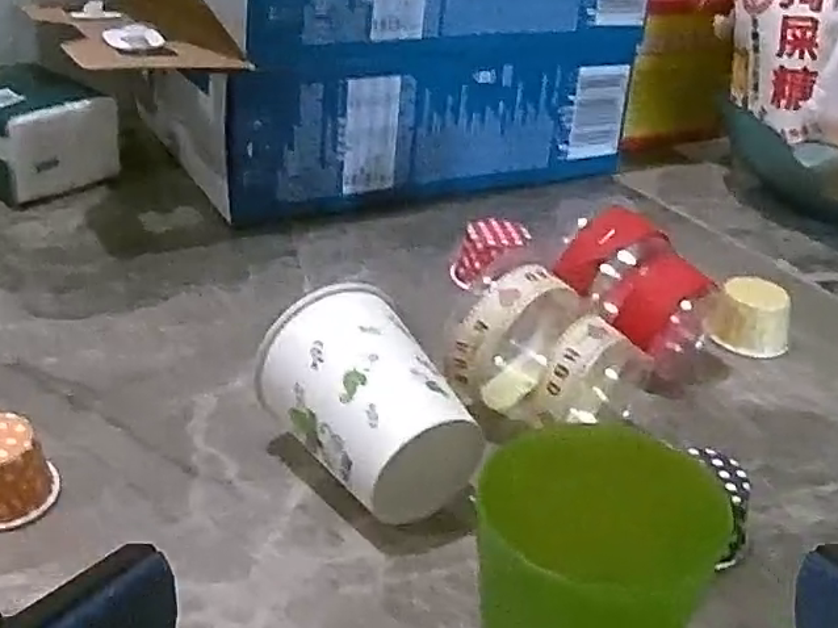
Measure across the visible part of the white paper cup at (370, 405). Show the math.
True size ≈ 5.8 cm
Endpoints: (317, 459), (425, 351)
Apparent size = √((425 − 317)² + (459 − 351)²) = 153 px
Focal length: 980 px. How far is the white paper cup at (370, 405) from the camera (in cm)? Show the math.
Distance from the camera = focal length × true size ÷ apparent size = 980 × 5.8 ÷ 153 = 37.2 cm
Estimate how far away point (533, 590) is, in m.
0.251
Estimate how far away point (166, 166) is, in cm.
66.4
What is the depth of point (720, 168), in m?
0.763
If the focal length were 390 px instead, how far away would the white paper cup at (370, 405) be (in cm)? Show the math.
Distance from the camera = focal length × true size ÷ apparent size = 390 × 5.8 ÷ 153 = 14.8 cm
